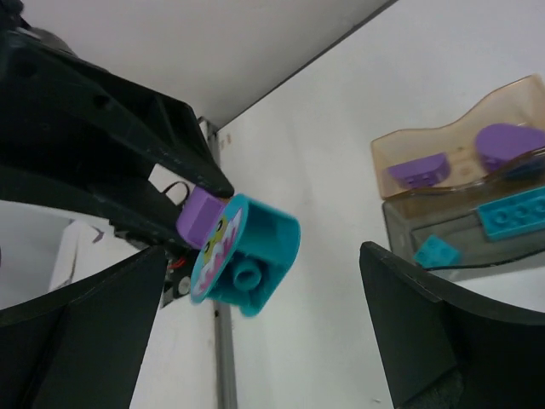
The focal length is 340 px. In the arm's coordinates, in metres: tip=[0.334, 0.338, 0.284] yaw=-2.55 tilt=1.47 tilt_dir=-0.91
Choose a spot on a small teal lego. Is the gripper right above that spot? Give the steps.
Small teal lego: at (250, 249)
Going straight down, the gripper lands at: (278, 260)
Error right in the image ≈ -0.008 m
Error up in the image ≈ 0.003 m
Image right, in the arm's axes = (cos(yaw), sin(yaw)) = (cos(-2.55), sin(-2.55)) = (-0.830, -0.558)
Image up, in the arm's axes = (-sin(yaw), cos(yaw)) = (0.558, -0.830)
Move = error right * image right + error up * image up = -0.008 * (-0.830, -0.558) + 0.003 * (0.558, -0.830) = (0.008, 0.002) m
Target = tip + move = (0.334, 0.338) + (0.008, 0.002) = (0.342, 0.340) m
Length of the move = sqrt(0.008^2 + 0.002^2) = 0.008 m
Lined up (within 0.02 m)? 0.008 < 0.02, so yes
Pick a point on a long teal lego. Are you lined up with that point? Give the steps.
Long teal lego: at (515, 215)
Going straight down, the gripper lands at: (278, 260)
Error right in the image ≈ 0.118 m
Error up in the image ≈ 0.092 m
Image right, in the arm's axes = (cos(yaw), sin(yaw)) = (cos(-2.55), sin(-2.55)) = (-0.830, -0.558)
Image up, in the arm's axes = (-sin(yaw), cos(yaw)) = (0.558, -0.830)
Move = error right * image right + error up * image up = 0.118 * (-0.830, -0.558) + 0.092 * (0.558, -0.830) = (-0.047, -0.142) m
Target = tip + move = (0.334, 0.338) + (-0.047, -0.142) = (0.287, 0.196) m
Length of the move = sqrt((-0.047)^2 + (-0.142)^2) = 0.150 m
Lined up (within 0.02 m)? 0.150 >= 0.02, so no
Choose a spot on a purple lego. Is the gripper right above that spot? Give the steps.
Purple lego: at (428, 170)
Going straight down, the gripper lands at: (278, 260)
Error right in the image ≈ 0.061 m
Error up in the image ≈ 0.161 m
Image right, in the arm's axes = (cos(yaw), sin(yaw)) = (cos(-2.55), sin(-2.55)) = (-0.830, -0.558)
Image up, in the arm's axes = (-sin(yaw), cos(yaw)) = (0.558, -0.830)
Move = error right * image right + error up * image up = 0.061 * (-0.830, -0.558) + 0.161 * (0.558, -0.830) = (0.039, -0.168) m
Target = tip + move = (0.334, 0.338) + (0.039, -0.168) = (0.373, 0.170) m
Length of the move = sqrt(0.039^2 + (-0.168)^2) = 0.172 m
Lined up (within 0.02 m)? 0.172 >= 0.02, so no
